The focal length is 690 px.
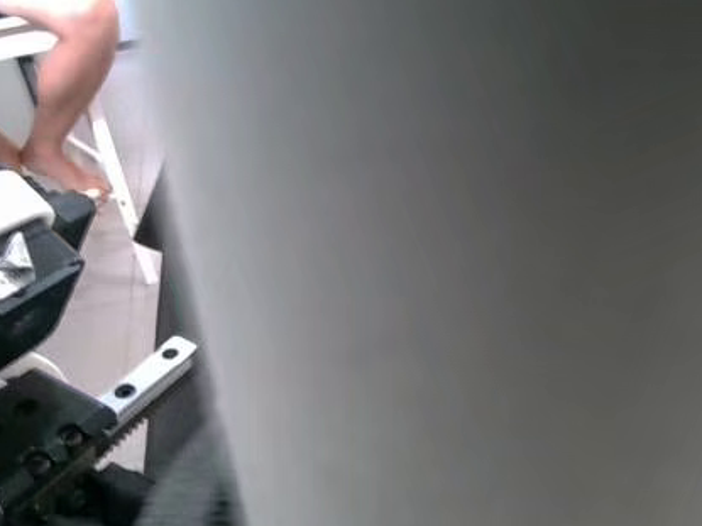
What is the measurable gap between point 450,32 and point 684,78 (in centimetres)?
1.5

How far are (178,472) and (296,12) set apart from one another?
0.051m

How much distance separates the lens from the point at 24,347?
177 mm

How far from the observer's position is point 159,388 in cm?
18.8

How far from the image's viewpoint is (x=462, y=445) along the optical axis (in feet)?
0.181

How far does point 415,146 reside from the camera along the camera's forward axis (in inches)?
1.84

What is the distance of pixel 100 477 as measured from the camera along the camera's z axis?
17.4cm

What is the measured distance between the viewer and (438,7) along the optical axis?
4.3 centimetres

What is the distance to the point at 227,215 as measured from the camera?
0.180 ft

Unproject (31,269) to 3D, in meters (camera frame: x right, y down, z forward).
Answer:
(-0.072, 0.002, 0.161)

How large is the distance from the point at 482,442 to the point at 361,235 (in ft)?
0.064

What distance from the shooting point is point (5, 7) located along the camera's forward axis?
1.063 metres

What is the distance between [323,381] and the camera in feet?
0.186

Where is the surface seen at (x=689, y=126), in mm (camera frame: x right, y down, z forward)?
(22, -9, 42)

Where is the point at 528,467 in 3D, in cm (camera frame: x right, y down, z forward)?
(1.4, 1.7, 5.5)

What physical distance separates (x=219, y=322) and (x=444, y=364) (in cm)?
2.0

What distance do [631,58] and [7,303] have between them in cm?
15.2
